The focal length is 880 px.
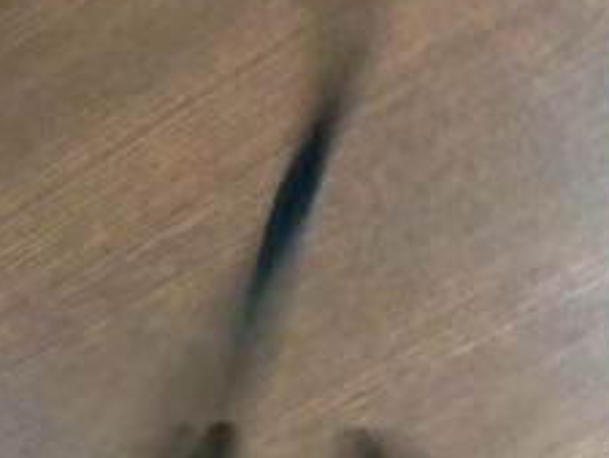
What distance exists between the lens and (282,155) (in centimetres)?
27.1

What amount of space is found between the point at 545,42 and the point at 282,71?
0.258ft

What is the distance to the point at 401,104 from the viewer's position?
0.264 meters

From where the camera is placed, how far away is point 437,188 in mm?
267

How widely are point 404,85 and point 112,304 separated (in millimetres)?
116

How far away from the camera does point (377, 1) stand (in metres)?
0.259

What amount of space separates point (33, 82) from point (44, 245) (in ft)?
0.172

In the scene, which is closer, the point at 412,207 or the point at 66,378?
the point at 412,207

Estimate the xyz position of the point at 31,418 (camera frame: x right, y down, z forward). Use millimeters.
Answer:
(-90, 62, 296)

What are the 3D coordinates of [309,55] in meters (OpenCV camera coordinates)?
(0.002, -0.053, 0.265)

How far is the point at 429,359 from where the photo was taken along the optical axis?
0.907 feet

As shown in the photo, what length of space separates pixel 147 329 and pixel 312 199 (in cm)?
6.8

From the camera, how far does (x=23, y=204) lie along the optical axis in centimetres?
28.4

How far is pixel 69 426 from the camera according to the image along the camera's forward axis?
295 mm

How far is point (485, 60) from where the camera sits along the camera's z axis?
259mm

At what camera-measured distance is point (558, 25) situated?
0.255 meters

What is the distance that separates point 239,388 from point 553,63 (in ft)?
0.458

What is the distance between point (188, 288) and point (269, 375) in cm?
3.8

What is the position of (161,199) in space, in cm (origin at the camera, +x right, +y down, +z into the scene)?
(-4.5, -1.0, 27.8)
